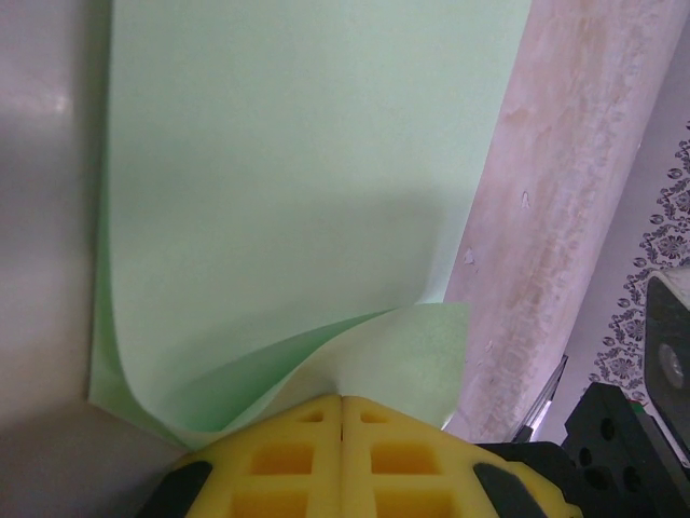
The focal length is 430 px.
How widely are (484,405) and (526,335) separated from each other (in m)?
0.066

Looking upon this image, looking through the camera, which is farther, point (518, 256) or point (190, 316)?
point (518, 256)

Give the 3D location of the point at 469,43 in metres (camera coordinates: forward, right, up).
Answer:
(0.095, 0.030, 0.049)

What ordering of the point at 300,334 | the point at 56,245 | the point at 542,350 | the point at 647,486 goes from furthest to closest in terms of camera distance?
the point at 542,350
the point at 647,486
the point at 300,334
the point at 56,245

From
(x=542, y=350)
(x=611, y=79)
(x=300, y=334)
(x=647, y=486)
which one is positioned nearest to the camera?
(x=300, y=334)

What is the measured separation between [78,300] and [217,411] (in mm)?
31

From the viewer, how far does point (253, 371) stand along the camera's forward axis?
2.81 inches

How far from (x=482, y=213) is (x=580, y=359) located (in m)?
0.588

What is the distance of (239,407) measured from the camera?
2.83 inches

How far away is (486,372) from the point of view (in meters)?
0.219

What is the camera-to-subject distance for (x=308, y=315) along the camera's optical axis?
79 millimetres

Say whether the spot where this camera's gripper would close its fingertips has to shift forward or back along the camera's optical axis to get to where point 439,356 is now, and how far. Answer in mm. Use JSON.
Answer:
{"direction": "forward", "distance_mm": 26}

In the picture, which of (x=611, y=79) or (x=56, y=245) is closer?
(x=56, y=245)

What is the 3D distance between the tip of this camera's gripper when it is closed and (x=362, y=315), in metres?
0.023

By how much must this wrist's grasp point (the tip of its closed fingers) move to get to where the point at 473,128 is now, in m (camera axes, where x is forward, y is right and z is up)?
(0.016, 0.034, 0.069)

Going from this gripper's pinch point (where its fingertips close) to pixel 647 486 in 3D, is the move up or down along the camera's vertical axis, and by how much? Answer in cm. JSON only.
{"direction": "down", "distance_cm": 2.4}

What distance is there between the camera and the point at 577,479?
0.376 ft

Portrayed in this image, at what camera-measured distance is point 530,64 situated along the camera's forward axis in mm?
129

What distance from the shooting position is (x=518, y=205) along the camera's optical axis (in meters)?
0.167

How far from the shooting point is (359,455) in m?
0.066

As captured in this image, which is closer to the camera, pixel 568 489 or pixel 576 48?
pixel 568 489

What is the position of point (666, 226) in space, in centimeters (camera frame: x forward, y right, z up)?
(53.4, 41.9, 4.7)

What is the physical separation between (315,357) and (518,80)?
4.03 inches

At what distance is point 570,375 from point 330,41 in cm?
68.9

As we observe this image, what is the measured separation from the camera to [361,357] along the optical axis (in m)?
0.095

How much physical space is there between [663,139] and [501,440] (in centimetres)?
44.2

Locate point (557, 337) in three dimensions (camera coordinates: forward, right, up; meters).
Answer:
(0.447, 0.234, -0.079)
